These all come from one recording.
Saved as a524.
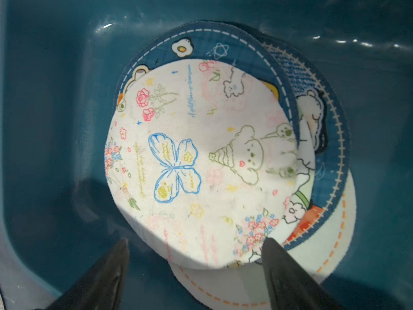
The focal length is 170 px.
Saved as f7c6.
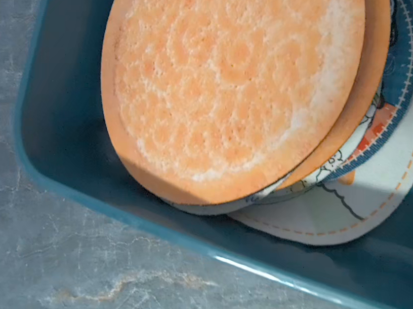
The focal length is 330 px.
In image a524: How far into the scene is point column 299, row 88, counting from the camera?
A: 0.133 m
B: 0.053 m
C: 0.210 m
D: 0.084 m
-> A
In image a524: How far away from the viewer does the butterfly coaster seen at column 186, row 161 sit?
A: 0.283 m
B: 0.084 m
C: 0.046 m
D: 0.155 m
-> D
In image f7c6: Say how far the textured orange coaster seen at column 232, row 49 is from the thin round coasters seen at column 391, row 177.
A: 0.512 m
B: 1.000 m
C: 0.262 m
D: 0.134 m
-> D
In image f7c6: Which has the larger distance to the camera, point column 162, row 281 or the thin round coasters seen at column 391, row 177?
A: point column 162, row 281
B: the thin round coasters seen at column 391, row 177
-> A
